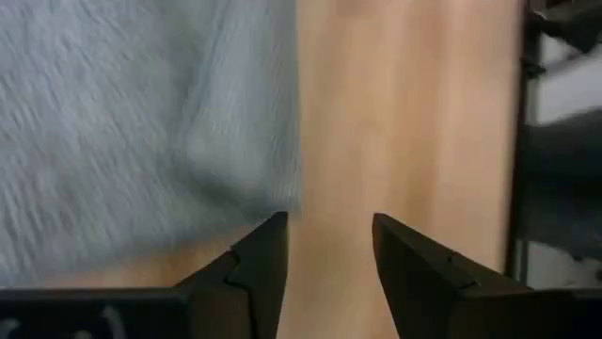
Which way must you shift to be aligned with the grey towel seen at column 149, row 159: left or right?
left

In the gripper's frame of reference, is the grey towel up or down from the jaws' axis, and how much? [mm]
26 mm up

